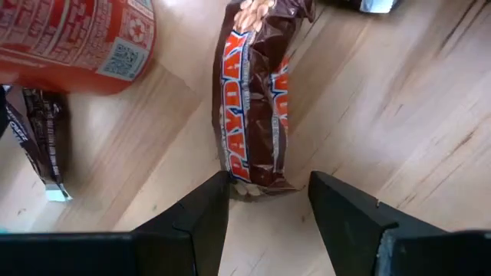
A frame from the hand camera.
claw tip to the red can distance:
9.2 cm
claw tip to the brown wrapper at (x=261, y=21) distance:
6.4 cm
